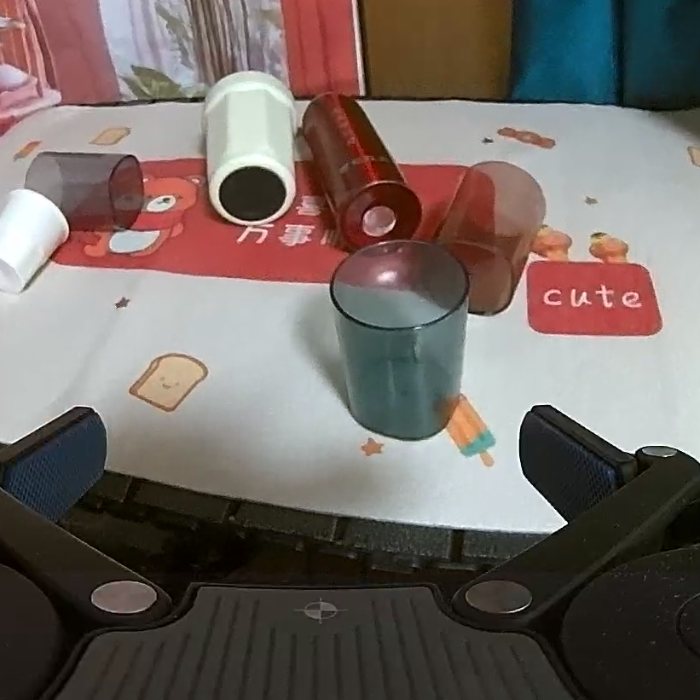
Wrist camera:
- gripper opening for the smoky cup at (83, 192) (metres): 0.07
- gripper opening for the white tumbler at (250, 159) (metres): 0.08
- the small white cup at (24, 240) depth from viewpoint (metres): 0.47
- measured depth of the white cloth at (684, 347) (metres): 0.36
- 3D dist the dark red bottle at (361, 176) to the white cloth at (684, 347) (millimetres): 256
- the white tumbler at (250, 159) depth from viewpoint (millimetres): 484
